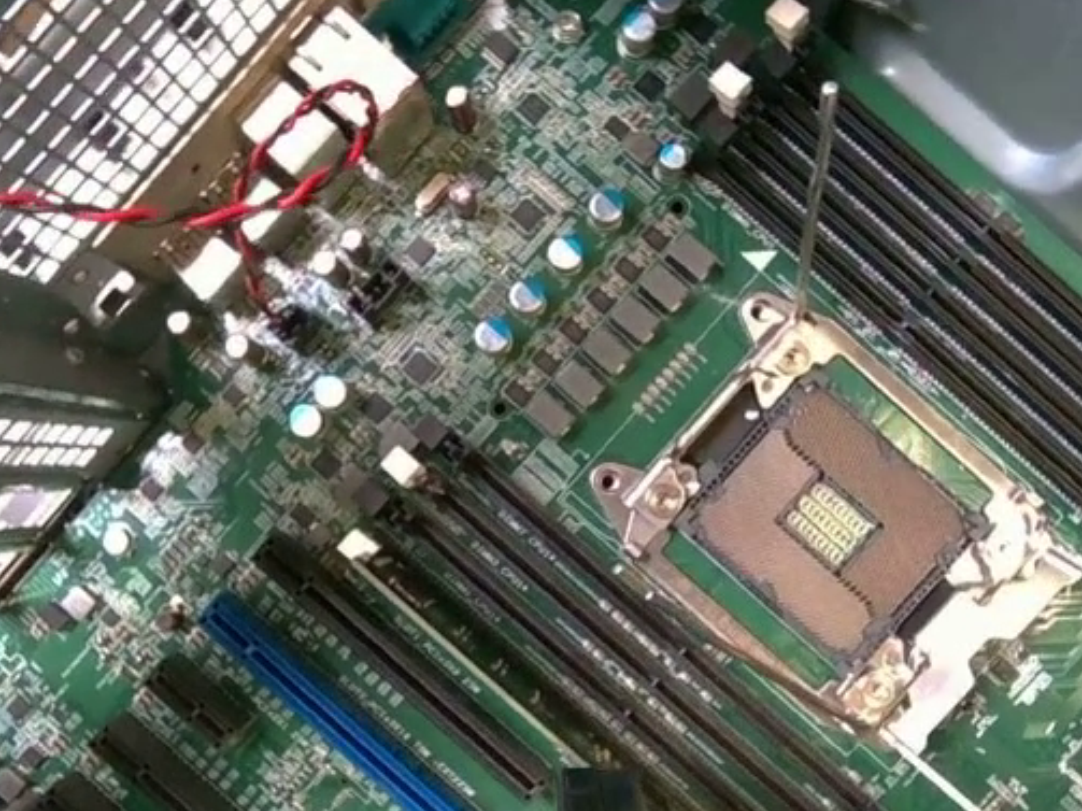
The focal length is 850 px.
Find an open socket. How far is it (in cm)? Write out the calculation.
Location: (829, 521)
Edge pixels: (727, 646), (937, 410)
Size in pixels = √((937 - 727)² + (646 - 410)²) = 316 px
True size ≈ 7.8 cm
Distance from the camera = focal length × true size / size in pixels = 850 × 7.8 / 316 = 21.0 cm
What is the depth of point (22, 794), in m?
0.213
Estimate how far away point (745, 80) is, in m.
0.189
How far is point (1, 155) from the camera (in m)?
0.141
